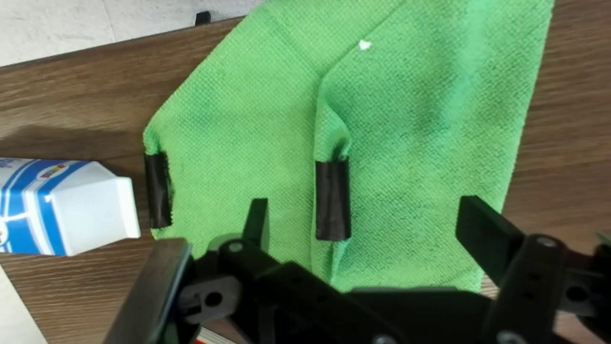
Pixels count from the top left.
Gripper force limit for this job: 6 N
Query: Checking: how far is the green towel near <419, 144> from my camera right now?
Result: 20.1 centimeters
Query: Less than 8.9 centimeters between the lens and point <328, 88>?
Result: No
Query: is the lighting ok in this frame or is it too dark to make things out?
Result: Lighting's fine, well lit
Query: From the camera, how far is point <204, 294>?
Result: 10.9 centimeters
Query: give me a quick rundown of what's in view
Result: A green cloth with black tape-like patches on it is laid out, with a fold running through the middle. A blue and white carton-like pack sits at the left. Black gripper parts reach in from the bottom edge.
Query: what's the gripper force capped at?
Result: 6 N
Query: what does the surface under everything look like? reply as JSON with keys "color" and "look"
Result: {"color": "brown", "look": "wood grain"}
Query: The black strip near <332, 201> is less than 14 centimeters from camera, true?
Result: No
